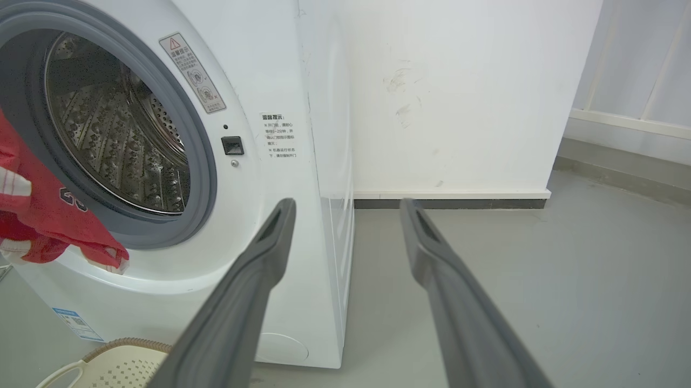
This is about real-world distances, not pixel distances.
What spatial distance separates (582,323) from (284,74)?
2.637ft

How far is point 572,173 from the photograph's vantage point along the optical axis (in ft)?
3.904

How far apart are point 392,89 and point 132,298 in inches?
32.70

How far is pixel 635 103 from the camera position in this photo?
106.5 centimetres

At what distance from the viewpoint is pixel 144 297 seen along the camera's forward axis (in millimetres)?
457

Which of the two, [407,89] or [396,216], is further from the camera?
[396,216]

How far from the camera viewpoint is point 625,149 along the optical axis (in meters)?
1.232

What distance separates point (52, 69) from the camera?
15.29 inches

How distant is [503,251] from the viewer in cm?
80.5

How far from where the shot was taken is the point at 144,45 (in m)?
0.267

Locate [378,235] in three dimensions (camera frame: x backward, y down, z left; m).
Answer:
(-0.913, 0.153, -0.115)

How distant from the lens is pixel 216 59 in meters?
0.249

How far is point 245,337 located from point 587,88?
1.638 m

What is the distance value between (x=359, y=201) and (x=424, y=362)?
60.7 cm

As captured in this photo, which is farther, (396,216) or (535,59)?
(396,216)

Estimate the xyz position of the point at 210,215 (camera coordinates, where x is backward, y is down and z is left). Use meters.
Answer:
(-0.374, 0.035, 0.189)

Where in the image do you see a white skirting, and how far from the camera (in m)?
[448,194], 0.971 m

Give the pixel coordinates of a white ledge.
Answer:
[627, 124]

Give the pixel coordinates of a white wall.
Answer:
(459, 81)

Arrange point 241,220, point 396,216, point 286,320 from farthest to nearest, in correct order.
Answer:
point 396,216 → point 286,320 → point 241,220
